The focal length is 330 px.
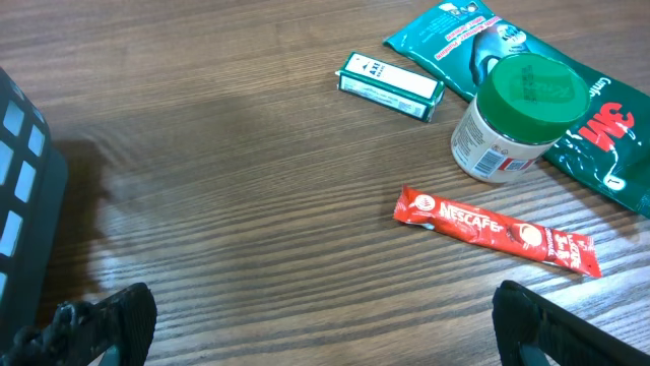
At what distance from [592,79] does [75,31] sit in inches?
21.49

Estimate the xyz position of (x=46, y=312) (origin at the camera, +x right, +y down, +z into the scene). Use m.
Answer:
(-0.190, 0.087, 0.220)

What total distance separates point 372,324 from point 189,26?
36.1cm

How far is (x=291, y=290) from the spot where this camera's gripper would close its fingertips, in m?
0.145

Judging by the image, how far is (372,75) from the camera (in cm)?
30.2

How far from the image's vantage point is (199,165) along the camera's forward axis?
28.0 cm

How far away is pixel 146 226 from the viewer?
0.827ft

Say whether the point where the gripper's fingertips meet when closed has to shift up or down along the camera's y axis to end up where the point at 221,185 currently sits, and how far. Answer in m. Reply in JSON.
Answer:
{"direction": "up", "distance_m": 0.032}

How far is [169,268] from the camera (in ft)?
0.778

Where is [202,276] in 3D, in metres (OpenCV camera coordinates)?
(-0.089, 0.066, 0.235)

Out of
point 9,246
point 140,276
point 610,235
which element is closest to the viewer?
point 9,246

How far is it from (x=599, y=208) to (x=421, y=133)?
0.515ft

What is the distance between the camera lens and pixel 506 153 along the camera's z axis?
0.782 feet

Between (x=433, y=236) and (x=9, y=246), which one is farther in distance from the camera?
(x=433, y=236)

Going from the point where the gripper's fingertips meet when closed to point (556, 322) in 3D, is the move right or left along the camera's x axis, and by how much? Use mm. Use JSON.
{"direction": "right", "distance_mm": 50}

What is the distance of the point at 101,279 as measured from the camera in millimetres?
232

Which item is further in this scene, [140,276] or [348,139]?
[348,139]

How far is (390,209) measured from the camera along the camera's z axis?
0.265 m

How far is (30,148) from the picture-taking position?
21.9cm

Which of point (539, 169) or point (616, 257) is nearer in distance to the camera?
point (616, 257)

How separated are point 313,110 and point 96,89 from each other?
21.3cm

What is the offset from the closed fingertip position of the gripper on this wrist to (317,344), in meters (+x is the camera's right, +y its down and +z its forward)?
(-0.005, 0.072, 0.121)

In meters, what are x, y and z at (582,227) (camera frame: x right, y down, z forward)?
(0.204, 0.035, 0.261)

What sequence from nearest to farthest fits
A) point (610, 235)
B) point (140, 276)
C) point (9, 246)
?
point (9, 246), point (140, 276), point (610, 235)

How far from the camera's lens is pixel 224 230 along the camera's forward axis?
0.252 m

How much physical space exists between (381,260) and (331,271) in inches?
1.49

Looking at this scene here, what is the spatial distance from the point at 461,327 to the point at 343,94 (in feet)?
0.738
